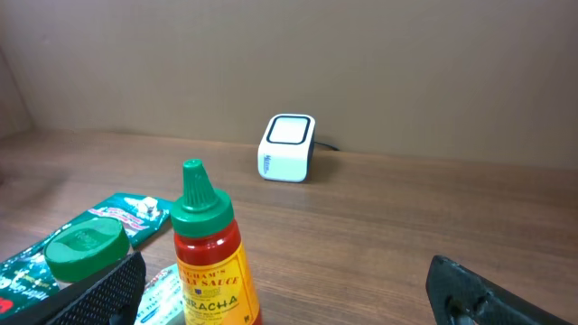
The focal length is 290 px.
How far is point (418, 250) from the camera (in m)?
0.360
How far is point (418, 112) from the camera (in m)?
0.566
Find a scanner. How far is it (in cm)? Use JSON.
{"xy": [287, 146], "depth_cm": 51.5}
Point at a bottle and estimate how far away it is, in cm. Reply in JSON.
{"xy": [209, 263], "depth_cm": 18.9}
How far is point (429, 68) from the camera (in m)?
0.527
